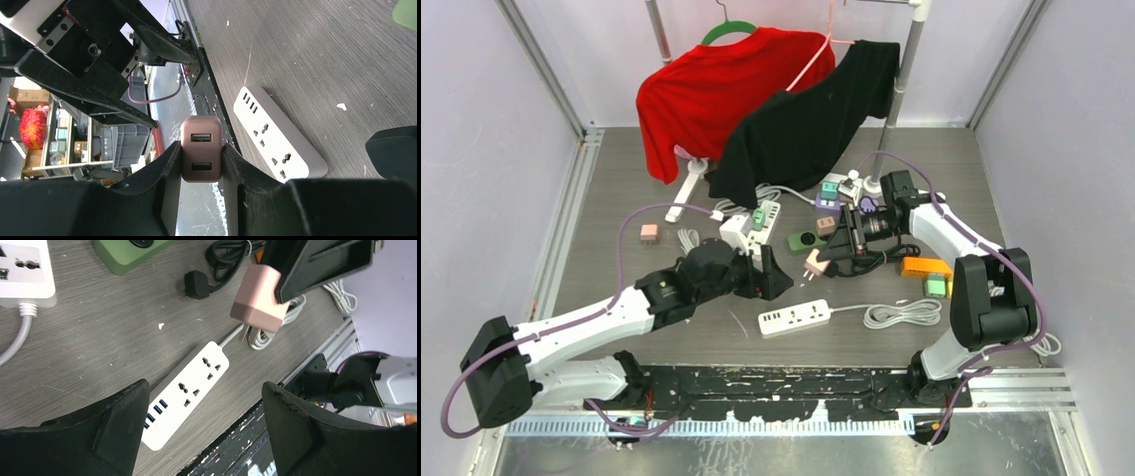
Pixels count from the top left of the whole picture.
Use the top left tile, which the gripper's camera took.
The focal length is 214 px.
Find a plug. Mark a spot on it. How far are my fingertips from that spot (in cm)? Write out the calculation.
Where the fingertips would meet: at (201, 146), depth ≈ 14.9 cm
Plug: at (200, 129), depth ≈ 12.8 cm
Forward = object depth - fingertip depth = 12.8 - 14.9 = -2.1 cm
Right of the fingertips ≈ 0.0 cm
Down from the fingertips ≈ -1.3 cm
Distance = √(forward² + right² + down²) = √((-2.1)² + 0.0² + (-1.3)²) = 2.5 cm
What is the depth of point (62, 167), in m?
3.56
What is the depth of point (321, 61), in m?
0.23
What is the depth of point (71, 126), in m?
3.82
